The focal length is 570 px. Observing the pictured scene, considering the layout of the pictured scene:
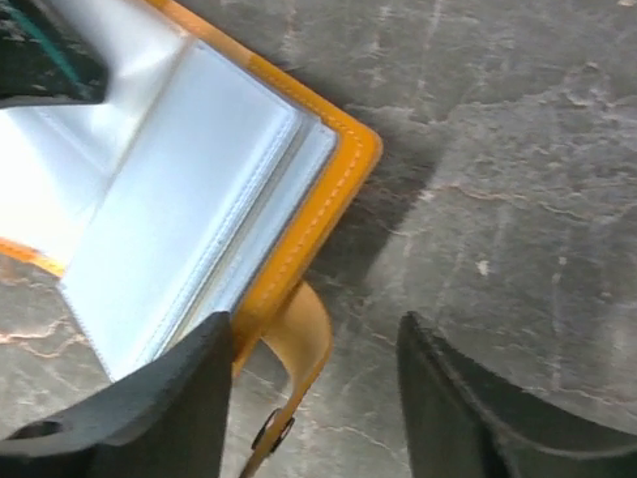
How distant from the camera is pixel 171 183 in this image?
0.162 meters

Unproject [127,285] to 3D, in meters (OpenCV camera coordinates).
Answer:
(-0.056, 0.014, 0.166)

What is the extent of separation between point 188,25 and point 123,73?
0.085 feet

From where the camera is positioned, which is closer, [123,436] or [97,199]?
[123,436]

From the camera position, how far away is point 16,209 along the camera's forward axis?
0.196 meters

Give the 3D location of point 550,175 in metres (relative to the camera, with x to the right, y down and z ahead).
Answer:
(0.061, -0.017, 0.149)

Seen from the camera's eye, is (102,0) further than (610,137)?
Yes

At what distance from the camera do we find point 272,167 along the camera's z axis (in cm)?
14.5

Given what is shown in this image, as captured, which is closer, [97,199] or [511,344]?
[511,344]

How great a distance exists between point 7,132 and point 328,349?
0.415 feet

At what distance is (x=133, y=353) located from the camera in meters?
0.160

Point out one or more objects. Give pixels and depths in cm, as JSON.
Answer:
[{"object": "orange snap strap", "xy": [293, 362], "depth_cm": 14.9}]

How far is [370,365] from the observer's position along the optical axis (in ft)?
0.548

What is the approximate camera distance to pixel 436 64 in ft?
0.524

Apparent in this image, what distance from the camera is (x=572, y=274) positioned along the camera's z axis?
0.147 meters

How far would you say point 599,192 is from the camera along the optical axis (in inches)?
5.69

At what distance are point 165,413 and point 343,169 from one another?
76mm

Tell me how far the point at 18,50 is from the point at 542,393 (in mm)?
170
